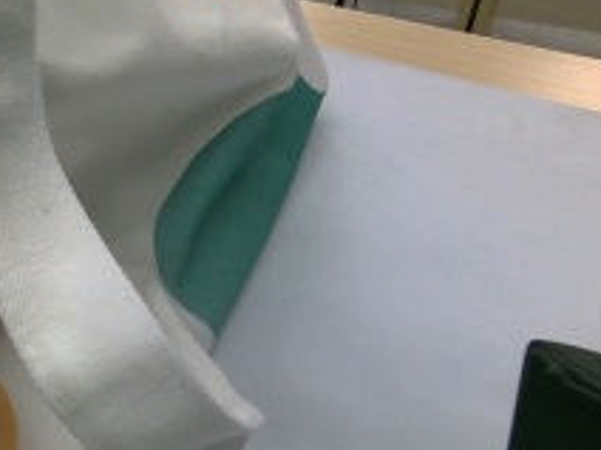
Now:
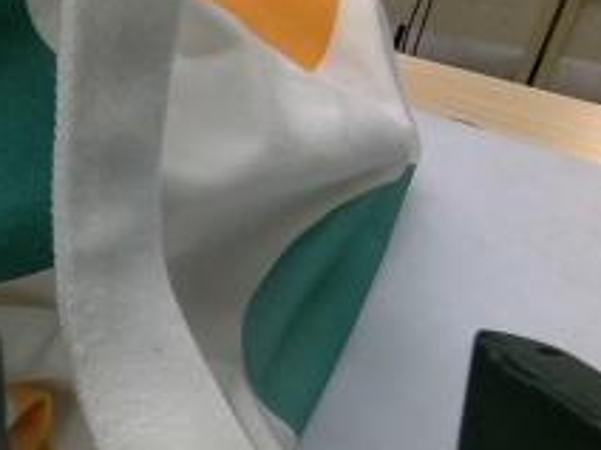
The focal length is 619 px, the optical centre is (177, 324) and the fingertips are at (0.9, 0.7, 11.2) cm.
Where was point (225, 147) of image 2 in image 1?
[106, 42]
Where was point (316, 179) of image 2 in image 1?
[205, 82]
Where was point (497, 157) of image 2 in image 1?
[404, 86]
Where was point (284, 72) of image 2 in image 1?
out of view
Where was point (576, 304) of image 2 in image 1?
[473, 209]
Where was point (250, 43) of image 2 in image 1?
out of view
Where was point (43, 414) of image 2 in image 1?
out of view
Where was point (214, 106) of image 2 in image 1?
[93, 6]
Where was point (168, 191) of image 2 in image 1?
[52, 77]
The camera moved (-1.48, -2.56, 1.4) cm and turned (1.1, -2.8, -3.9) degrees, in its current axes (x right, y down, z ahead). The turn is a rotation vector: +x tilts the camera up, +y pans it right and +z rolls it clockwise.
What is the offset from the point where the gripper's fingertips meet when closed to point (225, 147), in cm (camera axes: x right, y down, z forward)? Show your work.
In image 1: (106, 42)
Lens distortion: small
Without the rotation = (106, 42) rotated by (-1.1, 2.8, 3.9) degrees = (156, 54)
Disparity in y = 54 − 147 = -93 px
Pixels from centre = 54 − 324 = -270 px
Depth = (focal length × move down − pixels from centre × move ahead) ÷ disparity = (619 × (-2.56) − (-270) × 1.4) ÷ (-93) = (-1584.64 − (-378)) ÷ (-93) = -1206.64 ÷ (-93) = 13.0 cm
Right of the camera = (x − centre x) × depth ÷ focal length = (225 − 177) × 13.0 ÷ 619 = 1.0 cm
Down from the camera = (y − centre y) × depth ÷ focal length = (147 − 324) × 13.0 ÷ 619 = -3.7 cm
From the fingertips = (right, down, depth) − fingertips = (1.0, -3.7, 13.0) − (0.9, 0.7, 11.2) = (0.1, -4.4, 1.8) cm
Between the fingers? no
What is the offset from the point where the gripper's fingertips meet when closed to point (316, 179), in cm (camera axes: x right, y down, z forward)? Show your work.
In image 1: (205, 82)
Lens distortion: small
Without the rotation = (205, 82) rotated by (-1.1, 2.8, 3.9) degrees = (251, 98)
Disparity in y = 98 − 179 = -81 px
Pixels from centre = 98 − 324 = -226 px
Depth = (focal length × move down − pixels from centre × move ahead) ÷ disparity = (619 × (-2.56) − (-226) × 1.4) ÷ (-81) = (-1584.64 − (-316.4)) ÷ (-81) = -1268.24 ÷ (-81) = 15.7 cm
Right of the camera = (x − centre x) × depth ÷ focal length = (316 − 177) × 15.7 ÷ 619 = 3.5 cm
Down from the camera = (y − centre y) × depth ÷ focal length = (179 − 324) × 15.7 ÷ 619 = -3.7 cm
From the fingertips = (right, down, depth) − fingertips = (3.5, -3.7, 15.7) − (0.9, 0.7, 11.2) = (2.6, -4.4, 4.5) cm
Between the fingers? no
